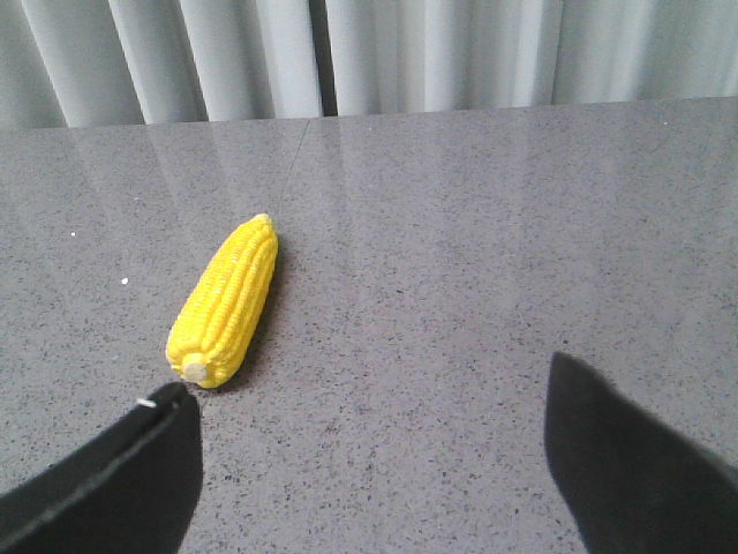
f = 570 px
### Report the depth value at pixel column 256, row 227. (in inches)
around 18.0 in

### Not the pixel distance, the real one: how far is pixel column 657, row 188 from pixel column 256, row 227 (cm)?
around 37.3 cm

